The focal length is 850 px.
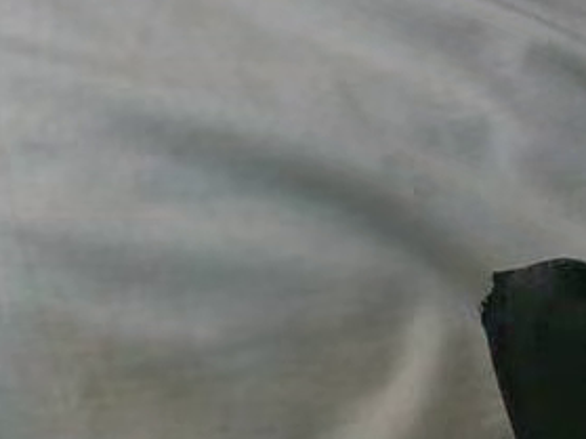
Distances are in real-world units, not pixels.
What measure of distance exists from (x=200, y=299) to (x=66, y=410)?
36 mm

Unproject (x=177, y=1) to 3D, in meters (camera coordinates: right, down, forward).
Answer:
(-0.029, -0.055, 0.217)

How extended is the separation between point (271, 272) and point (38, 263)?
0.161 ft

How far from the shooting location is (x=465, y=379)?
185mm

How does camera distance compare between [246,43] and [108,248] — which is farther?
[246,43]

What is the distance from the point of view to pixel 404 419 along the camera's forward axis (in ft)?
0.602

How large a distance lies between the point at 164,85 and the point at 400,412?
8.9cm

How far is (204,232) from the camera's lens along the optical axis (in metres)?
0.181

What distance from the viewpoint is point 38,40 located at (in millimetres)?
208

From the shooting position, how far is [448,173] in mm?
189

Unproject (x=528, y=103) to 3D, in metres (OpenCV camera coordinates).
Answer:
(0.050, -0.025, 0.198)

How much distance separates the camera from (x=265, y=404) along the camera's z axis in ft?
0.586

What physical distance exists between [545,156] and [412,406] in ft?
0.194

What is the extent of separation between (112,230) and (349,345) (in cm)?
5.5

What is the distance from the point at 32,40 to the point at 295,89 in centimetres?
6.7

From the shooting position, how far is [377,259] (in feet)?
0.605

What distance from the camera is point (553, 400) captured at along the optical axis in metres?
0.093

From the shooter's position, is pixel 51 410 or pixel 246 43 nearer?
pixel 51 410

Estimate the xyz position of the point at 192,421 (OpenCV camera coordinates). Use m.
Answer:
(-0.021, 0.042, 0.175)

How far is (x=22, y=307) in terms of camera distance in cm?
17.2
